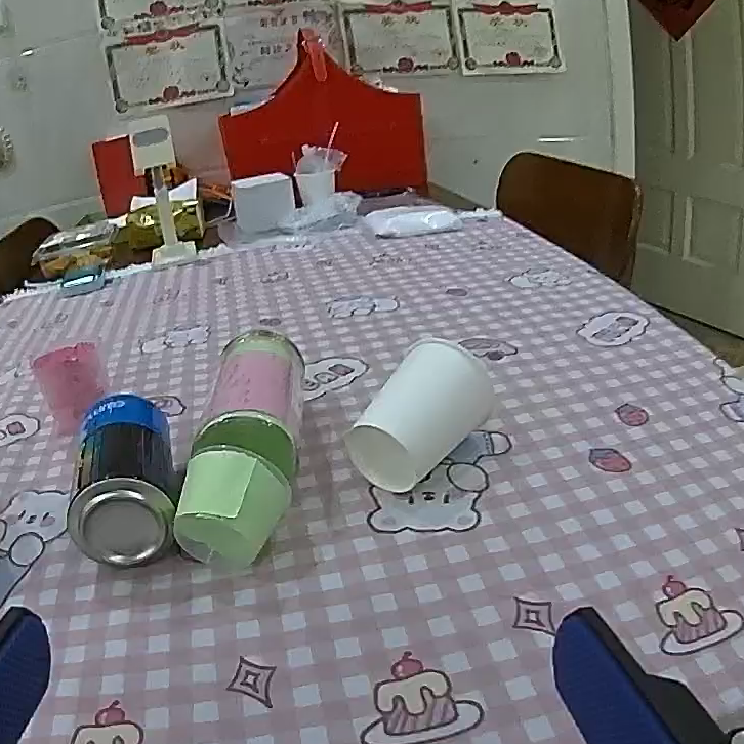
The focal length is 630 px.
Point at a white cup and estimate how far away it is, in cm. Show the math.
Location: (435, 401)
Edges: (373, 483), (470, 353)
Span in the image = √((470 - 373)² + (483 - 353)²) = 162 px
Actual span ≈ 10.7 cm
Distance = focal length × actual span / span in the image = 630 × 10.7 / 162 = 41.6 cm
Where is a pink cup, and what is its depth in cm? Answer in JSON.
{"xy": [71, 373], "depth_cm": 49.4}
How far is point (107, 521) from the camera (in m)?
0.346
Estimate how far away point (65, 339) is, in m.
0.733
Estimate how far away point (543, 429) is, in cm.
43.9
